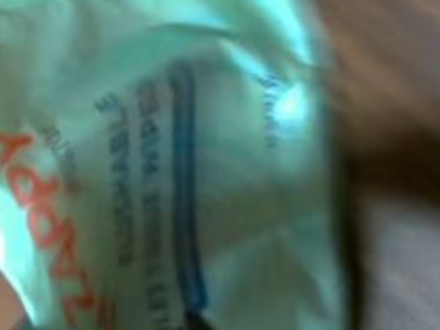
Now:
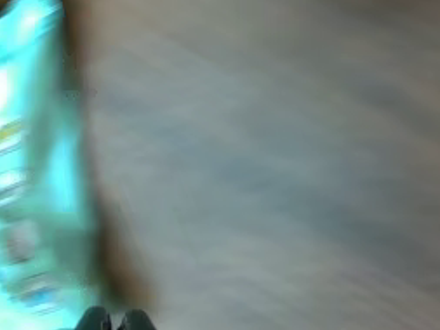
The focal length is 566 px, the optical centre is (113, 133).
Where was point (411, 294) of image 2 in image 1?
out of view
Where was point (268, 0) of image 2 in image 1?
out of view
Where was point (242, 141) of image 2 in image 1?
out of view
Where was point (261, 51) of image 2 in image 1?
out of view
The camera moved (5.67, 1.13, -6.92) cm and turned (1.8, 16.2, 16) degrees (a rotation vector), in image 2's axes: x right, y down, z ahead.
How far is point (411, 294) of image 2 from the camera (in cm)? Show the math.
Match in image 1: out of view, so can't triangulate
Depth by eye ≈ 14.6 cm
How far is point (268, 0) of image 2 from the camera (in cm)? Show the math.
Match in image 1: out of view, so can't triangulate
Depth by eye ≈ 12.5 cm
